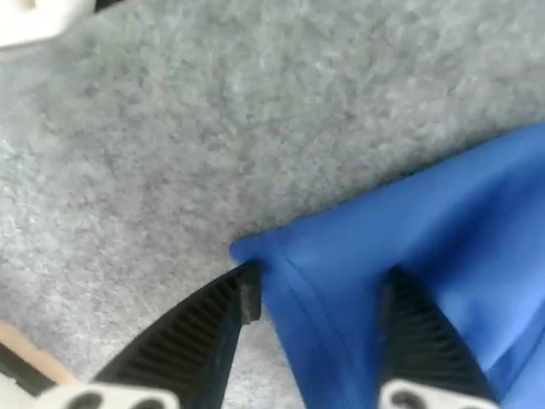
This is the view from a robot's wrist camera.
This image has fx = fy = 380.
* **the point at 490,58 vs the point at 207,305 nearer:** The point at 490,58.
* **the point at 136,234 z-depth:** 12 cm.
* **camera depth of the point at 463,287:** 10 cm.
* **lens-to-point at 20,98 distance:** 10 cm.
* **distance camera to the point at 432,345:** 9 cm.
* **the point at 207,305 → the point at 347,354 length:** 5 cm.
* **d(the point at 20,98, the point at 432,345):** 12 cm.
* **the point at 347,354 distance from lens:** 13 cm.
